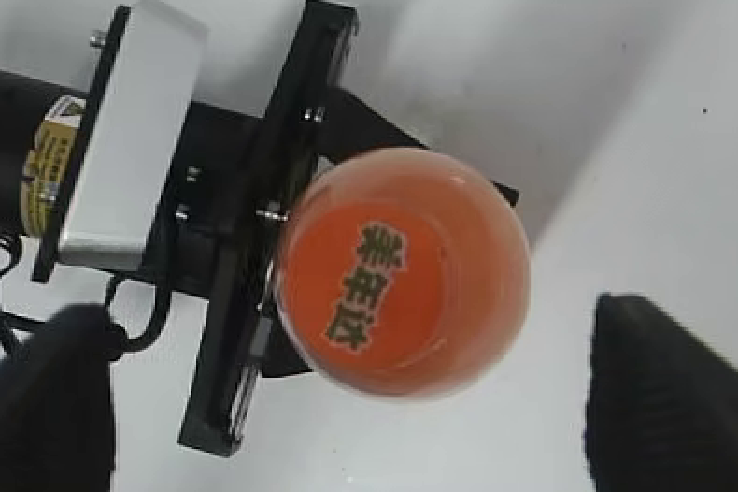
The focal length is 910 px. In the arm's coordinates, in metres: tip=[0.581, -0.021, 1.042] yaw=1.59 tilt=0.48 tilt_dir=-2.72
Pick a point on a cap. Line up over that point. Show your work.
Cap: at (387, 274)
Where the gripper would land: (388, 334)
Error right in the picture ≈ -0.001 m
Error up in the picture ≈ 0.010 m
Picture right, in the arm's axes = (cos(yaw), sin(yaw)) = (cos(1.59), sin(1.59)) = (-0.019, 1.000)
Picture up, in the arm's axes = (-sin(yaw), cos(yaw)) = (-1.000, -0.019)
Move = error right * picture right + error up * picture up = -0.001 * (-0.019, 1.000) + 0.010 * (-1.000, -0.019) = (-0.010, -0.001) m
Goal = tip + move = (0.581, -0.021) + (-0.010, -0.001) = (0.571, -0.022) m
Length of the move = sqrt((-0.010)^2 + (-0.001)^2) = 0.010 m
Lined up already (within 0.02 m)? 0.010 < 0.02, so yes
